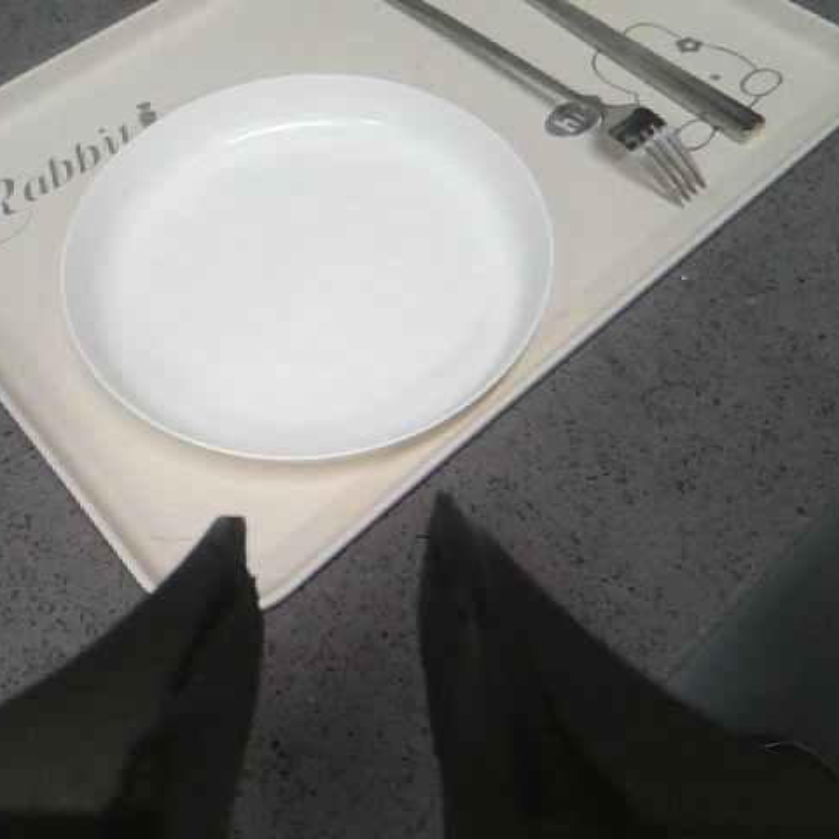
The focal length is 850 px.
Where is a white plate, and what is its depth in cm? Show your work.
Location: (308, 263)
Edge pixels: (63, 267), (551, 267)
Size in pixels = 551 - 63 = 488 px
Real size ~ 18.2 cm
Depth = focal length * real size / size in pixels = 850 * 18.2 / 488 = 31.7 cm
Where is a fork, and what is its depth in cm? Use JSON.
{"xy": [635, 130], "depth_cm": 35.0}
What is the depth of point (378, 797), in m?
0.243
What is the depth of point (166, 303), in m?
0.333
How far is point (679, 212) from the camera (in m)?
0.347
